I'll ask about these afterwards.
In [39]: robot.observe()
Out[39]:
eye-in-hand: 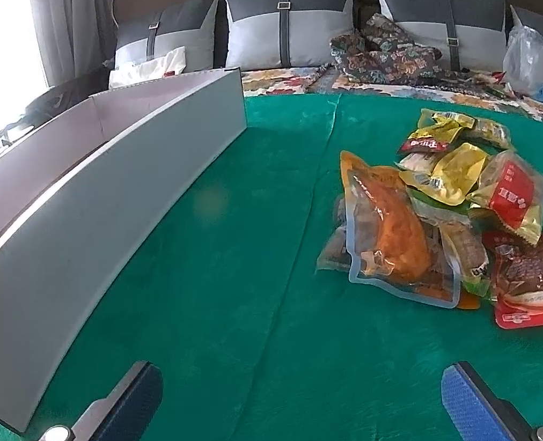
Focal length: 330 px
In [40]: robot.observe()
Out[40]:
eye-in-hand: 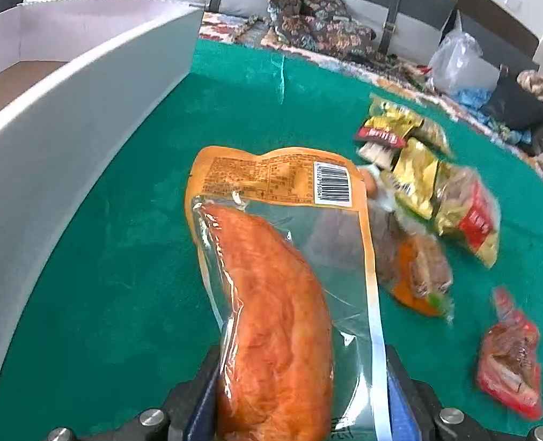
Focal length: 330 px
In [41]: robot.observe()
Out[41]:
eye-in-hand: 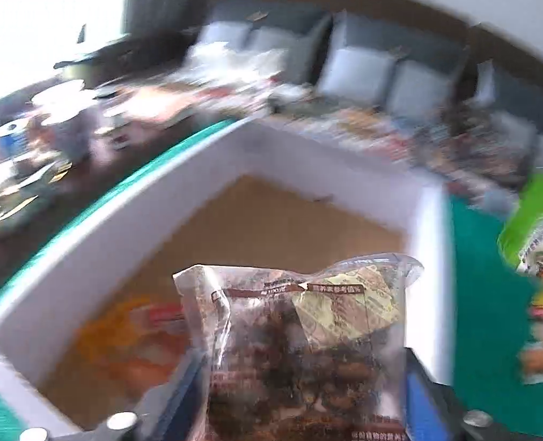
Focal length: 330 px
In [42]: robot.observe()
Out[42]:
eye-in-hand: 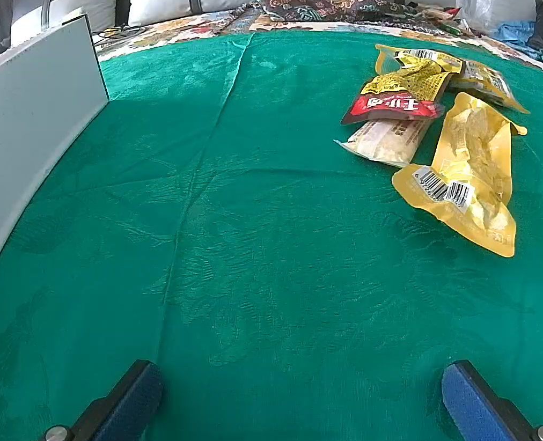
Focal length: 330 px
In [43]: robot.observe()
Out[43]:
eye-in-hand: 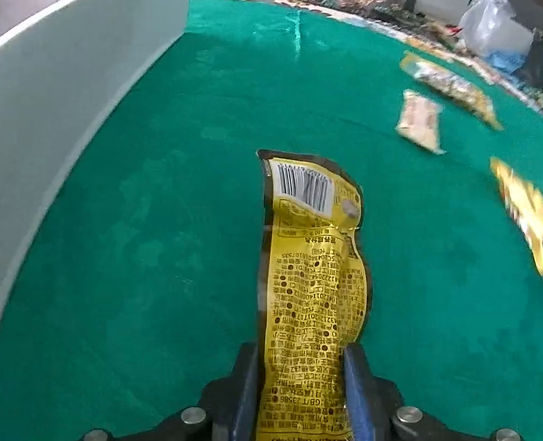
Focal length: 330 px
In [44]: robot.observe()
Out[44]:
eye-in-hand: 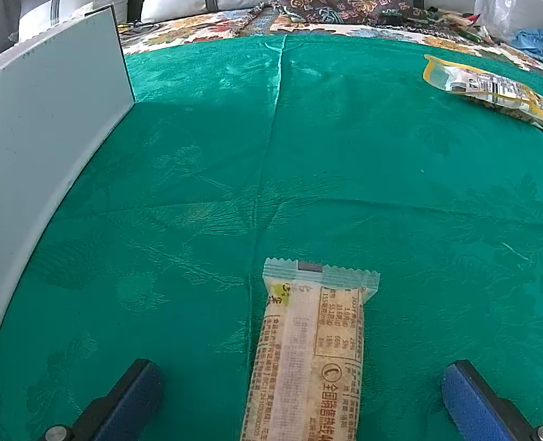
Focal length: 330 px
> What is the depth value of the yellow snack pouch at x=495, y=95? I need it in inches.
About 9.6in from the camera.
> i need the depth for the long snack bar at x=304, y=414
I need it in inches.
3.4in.
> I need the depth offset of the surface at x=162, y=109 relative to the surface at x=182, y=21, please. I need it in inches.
Roughly -26.2in.
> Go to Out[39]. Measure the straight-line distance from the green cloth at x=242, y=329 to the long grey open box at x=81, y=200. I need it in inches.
It's about 6.3in.
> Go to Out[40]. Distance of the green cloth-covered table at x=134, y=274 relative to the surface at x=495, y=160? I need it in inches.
Around 28.2in.
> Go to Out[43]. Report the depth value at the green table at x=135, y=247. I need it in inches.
Its depth is about 6.5in.
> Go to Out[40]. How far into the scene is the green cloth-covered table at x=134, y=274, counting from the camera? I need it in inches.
Close to 7.7in.
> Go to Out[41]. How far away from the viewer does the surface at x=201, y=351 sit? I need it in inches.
Maybe 3.9in.
